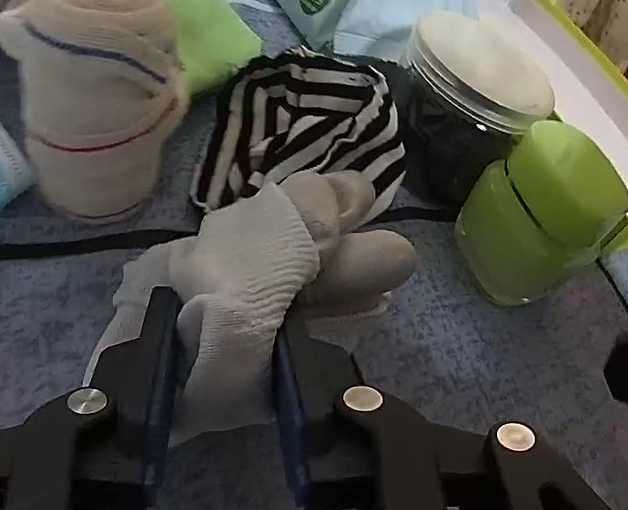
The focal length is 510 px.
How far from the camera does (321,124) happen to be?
169mm

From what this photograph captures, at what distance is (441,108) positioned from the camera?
18.6 centimetres

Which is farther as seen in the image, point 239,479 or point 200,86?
point 200,86

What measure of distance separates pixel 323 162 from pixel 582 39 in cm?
33.8

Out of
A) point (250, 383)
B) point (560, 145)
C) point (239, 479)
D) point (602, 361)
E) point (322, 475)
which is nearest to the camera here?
point (322, 475)

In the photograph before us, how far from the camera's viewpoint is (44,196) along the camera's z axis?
0.147 m

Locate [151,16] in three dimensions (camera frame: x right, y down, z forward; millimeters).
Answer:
(-40, -60, 112)

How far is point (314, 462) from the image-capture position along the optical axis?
0.075 metres

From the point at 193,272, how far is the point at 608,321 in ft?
0.669

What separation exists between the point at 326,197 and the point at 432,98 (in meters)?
0.078

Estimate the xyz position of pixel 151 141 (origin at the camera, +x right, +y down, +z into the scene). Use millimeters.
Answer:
(-46, -32, 136)

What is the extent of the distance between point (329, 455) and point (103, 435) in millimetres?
36

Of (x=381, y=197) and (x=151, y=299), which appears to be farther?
(x=381, y=197)

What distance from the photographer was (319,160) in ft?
0.538

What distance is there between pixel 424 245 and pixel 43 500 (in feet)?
0.550

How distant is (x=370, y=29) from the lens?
0.222 meters

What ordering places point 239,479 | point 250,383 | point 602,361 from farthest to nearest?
point 602,361
point 239,479
point 250,383

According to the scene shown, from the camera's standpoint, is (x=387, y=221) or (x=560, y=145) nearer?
(x=560, y=145)

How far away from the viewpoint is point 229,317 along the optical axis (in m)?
0.100

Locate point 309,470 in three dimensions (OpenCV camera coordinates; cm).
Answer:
(0.0, 3.4, 7.4)

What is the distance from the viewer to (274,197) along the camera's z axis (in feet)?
0.433

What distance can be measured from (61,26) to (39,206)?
0.071 meters

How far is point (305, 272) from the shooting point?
0.117 m
